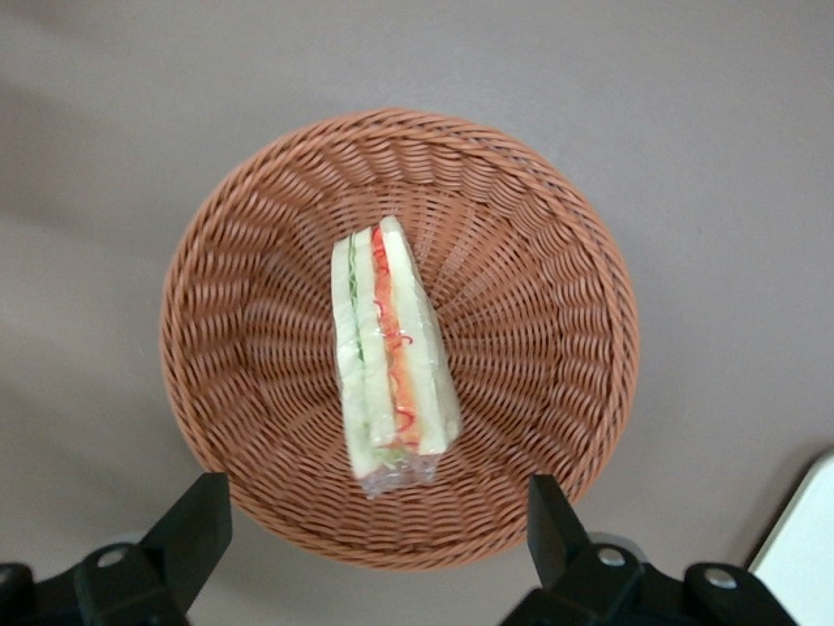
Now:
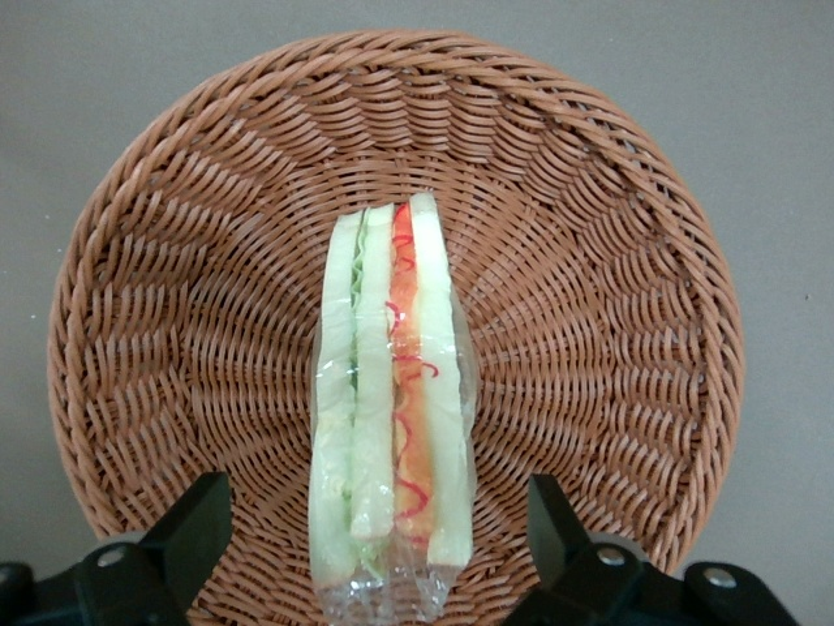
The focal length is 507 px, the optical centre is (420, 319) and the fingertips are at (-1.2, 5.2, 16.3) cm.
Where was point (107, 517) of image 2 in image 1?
[204, 443]
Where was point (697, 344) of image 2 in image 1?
[606, 321]
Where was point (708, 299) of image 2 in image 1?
[611, 291]
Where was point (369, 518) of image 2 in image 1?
[379, 434]
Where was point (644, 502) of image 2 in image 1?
[575, 429]
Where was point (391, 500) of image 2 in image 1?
[392, 422]
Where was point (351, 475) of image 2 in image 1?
[366, 412]
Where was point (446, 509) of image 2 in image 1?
[426, 422]
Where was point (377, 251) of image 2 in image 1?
[363, 264]
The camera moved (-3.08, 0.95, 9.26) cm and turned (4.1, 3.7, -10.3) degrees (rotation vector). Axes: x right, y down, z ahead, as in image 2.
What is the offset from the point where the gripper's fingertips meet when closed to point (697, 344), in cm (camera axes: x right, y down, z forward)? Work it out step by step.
Same point in image 1: (606, 321)
Lens distortion: small
Without the rotation = (606, 321) rotated by (-4.1, -3.7, 10.3) degrees = (564, 387)
Parallax in x = 564 - 697 = -133 px
Pixels from centre = 564 - 420 = 144 px
Depth = (focal length · move right - pixels from centre · move ahead) / parallax = (507 · (-3.08) - 144 · 9.26) / (-133) = (-1561.56 - 1333.44) / (-133) = -2895 / (-133) = 21.8 cm
Right of the camera = (x - centre x) · depth / focal length = (697 - 420) · 21.8 / 507 = 11.9 cm
Down from the camera = (y - centre y) · depth / focal length = (344 - 319) · 21.8 / 507 = 1.1 cm
Offset = (right, down, depth) - fingertips = (11.9, 1.1, 21.8) - (-1.2, 5.2, 16.3) = (13.1, -4.1, 5.5) cm
Between the fingers? no
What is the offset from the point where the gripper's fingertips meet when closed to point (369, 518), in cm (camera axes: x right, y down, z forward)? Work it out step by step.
Same point in image 1: (379, 434)
Lens distortion: small
Without the rotation = (379, 434) rotated by (-4.1, -3.7, 10.3) degrees = (321, 461)
Parallax in y = 461 - 518 = -57 px
Pixels from centre = 461 - 319 = 142 px
Depth = (focal length · move down - pixels from centre · move ahead) / parallax = (507 · 0.95 - 142 · 9.26) / (-57) = (481.65 - 1314.92) / (-57) = -833.27 / (-57) = 14.6 cm
Right of the camera = (x - centre x) · depth / focal length = (369 - 420) · 14.6 / 507 = -1.5 cm
Down from the camera = (y - centre y) · depth / focal length = (518 - 319) · 14.6 / 507 = 5.7 cm
Offset = (right, down, depth) - fingertips = (-1.5, 5.7, 14.6) - (-1.2, 5.2, 16.3) = (-0.3, 0.5, -1.7) cm
Between the fingers? yes
